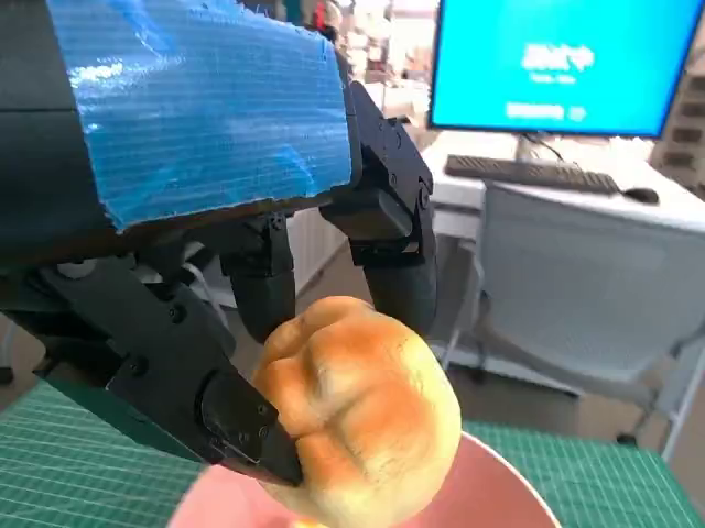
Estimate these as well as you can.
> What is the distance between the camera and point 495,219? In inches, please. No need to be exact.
roughly 36 inches
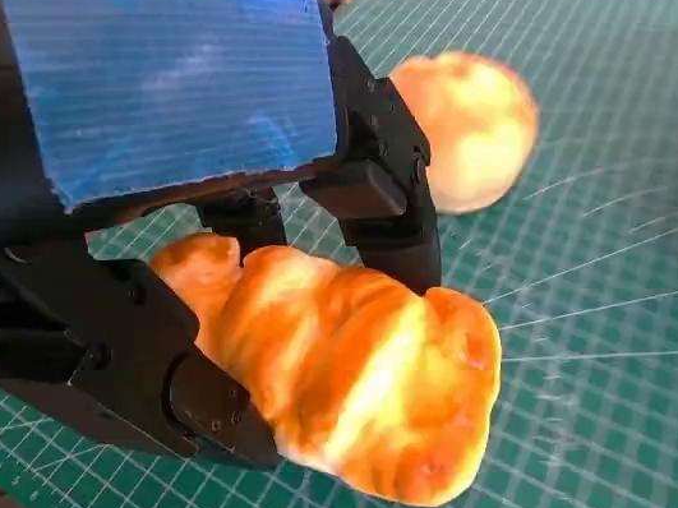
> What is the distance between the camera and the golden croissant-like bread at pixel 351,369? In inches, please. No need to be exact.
roughly 4 inches
